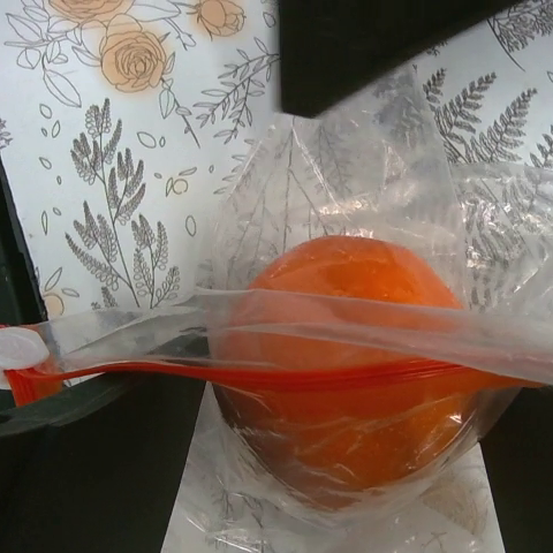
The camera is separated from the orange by four inches.
